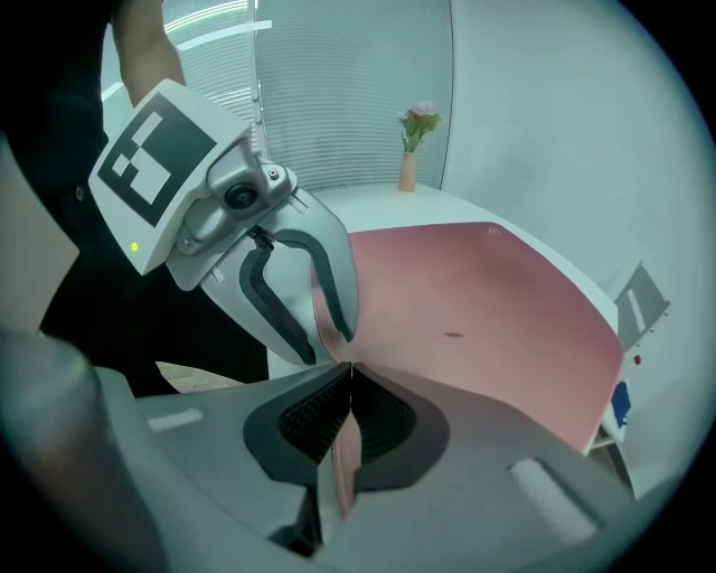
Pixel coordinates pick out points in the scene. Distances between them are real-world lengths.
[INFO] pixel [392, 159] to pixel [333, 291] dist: 957 mm.
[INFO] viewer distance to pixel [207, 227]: 73 mm.
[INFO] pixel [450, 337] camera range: 144 mm.
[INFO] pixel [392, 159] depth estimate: 770 mm.
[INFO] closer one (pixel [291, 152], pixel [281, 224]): Pixel [281, 224].
